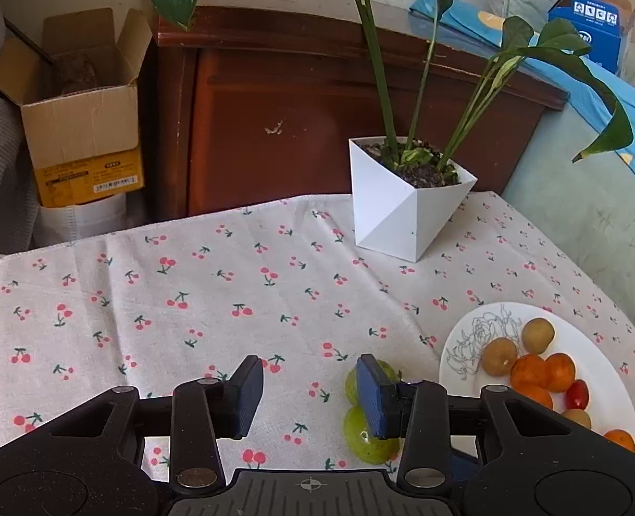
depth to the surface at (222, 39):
0.22m
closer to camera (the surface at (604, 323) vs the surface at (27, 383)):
the surface at (27, 383)
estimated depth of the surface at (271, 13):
0.22m
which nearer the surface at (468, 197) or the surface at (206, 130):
the surface at (206, 130)
